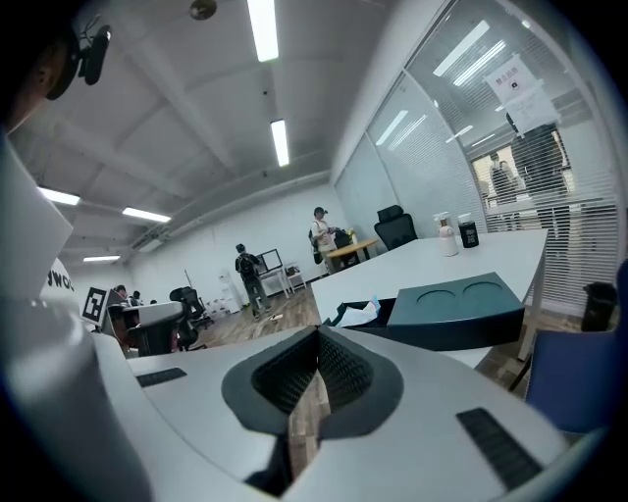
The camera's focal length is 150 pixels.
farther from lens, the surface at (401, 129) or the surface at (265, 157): the surface at (265, 157)
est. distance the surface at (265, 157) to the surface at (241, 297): 3.8 m
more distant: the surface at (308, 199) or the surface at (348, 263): the surface at (308, 199)
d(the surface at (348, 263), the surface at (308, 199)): 2.3 m
